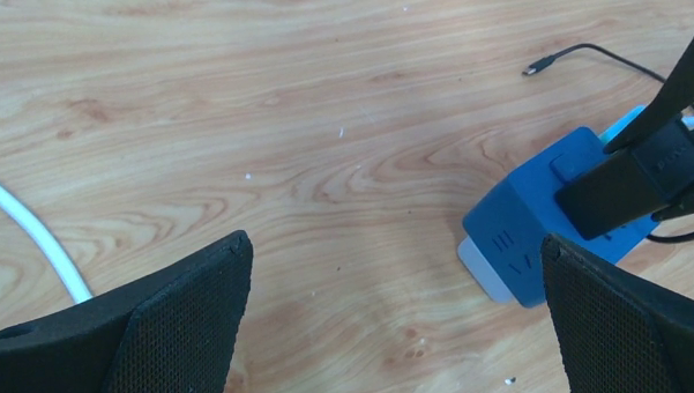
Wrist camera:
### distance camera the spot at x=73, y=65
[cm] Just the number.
31.3

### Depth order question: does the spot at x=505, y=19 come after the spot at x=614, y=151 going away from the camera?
yes

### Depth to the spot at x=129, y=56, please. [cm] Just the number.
32.1

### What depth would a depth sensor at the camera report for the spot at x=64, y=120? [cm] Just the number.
29.6

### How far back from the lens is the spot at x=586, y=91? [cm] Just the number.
36.4

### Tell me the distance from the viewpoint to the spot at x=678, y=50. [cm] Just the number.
40.0

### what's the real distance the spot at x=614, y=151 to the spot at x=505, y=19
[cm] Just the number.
24.7

